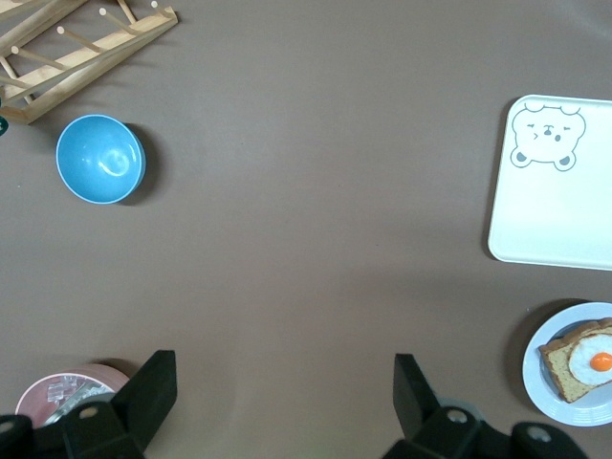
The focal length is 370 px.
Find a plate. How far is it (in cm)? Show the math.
Position in the image: (551, 219)
Opposite edges: (549, 265), (563, 97)
Span in the image = sqrt((563 - 549)**2 + (265 - 97)**2) = 169 px
Physical span ~ 26.9 cm
Depth = focal length * physical span / span in the image = 370 * 26.9 / 169 = 58.9 cm
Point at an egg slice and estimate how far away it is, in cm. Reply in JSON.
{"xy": [591, 353], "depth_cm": 58.9}
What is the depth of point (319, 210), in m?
0.617
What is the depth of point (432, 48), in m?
0.575
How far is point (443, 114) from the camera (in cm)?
58.9
